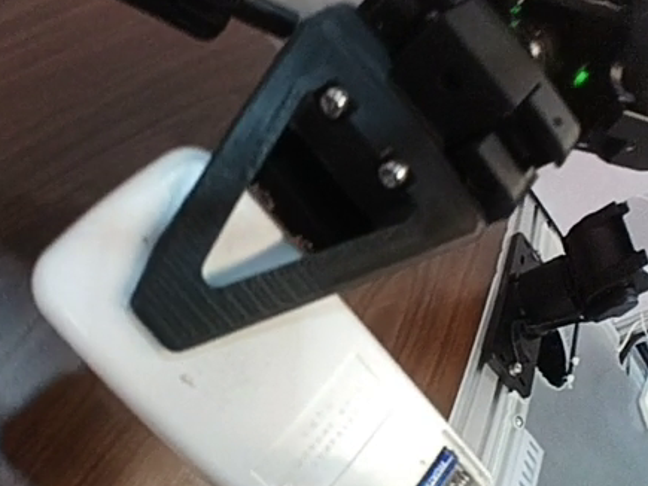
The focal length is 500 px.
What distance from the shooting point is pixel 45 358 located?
0.656 feet

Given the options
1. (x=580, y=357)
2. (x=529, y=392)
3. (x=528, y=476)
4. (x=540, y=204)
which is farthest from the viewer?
(x=540, y=204)

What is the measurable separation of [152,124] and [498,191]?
0.809 ft

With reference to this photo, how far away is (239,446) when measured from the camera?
10.0cm

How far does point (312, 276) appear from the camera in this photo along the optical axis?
0.11 meters

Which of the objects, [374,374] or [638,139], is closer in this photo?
[374,374]

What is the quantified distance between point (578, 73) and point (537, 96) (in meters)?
0.11

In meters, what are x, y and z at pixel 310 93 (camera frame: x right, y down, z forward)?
(-0.003, -0.033, 0.109)

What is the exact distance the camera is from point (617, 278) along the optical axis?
0.36 m

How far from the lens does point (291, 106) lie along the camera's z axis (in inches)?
4.21

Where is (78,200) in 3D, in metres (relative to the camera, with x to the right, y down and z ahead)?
(-0.130, -0.024, 0.244)

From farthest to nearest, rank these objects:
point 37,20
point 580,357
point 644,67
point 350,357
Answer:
point 580,357 > point 37,20 > point 644,67 > point 350,357

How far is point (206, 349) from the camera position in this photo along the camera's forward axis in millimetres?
102

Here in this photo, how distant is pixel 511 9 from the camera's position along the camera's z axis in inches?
6.08

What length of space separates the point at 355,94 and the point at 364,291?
0.25 metres

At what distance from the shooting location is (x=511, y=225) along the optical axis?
56.4 cm

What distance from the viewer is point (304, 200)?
0.14m

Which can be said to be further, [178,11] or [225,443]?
[178,11]

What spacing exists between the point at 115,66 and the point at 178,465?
249mm

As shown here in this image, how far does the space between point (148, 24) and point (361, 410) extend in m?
0.33

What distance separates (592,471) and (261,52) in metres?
0.54

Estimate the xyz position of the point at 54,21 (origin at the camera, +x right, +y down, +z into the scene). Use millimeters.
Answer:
(-178, -152, 282)

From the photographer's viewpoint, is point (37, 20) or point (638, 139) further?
point (37, 20)
